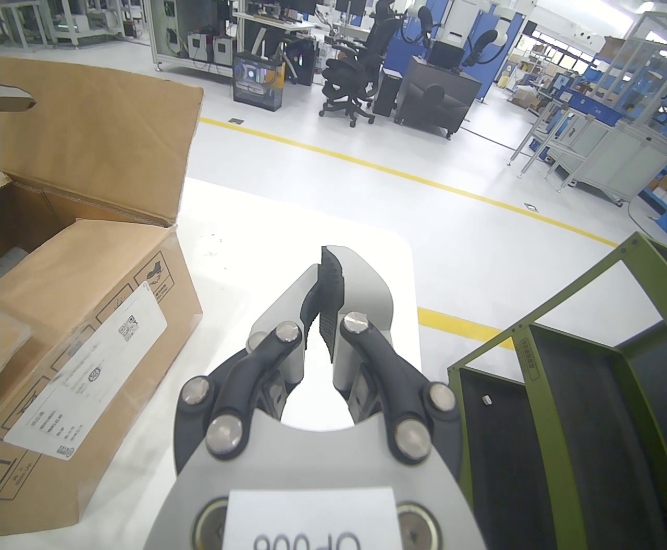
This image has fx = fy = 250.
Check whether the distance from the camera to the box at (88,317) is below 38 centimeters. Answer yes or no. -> Yes.
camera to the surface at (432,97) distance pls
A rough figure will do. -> Looks like 261 centimeters.
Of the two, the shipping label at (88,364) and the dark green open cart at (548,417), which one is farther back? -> The dark green open cart lies farther out.
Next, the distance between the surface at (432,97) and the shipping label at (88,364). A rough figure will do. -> roughly 341 centimeters
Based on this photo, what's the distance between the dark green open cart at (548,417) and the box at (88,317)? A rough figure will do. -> Roughly 80 centimeters.
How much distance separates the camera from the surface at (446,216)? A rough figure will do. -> Depth: 179 centimeters.
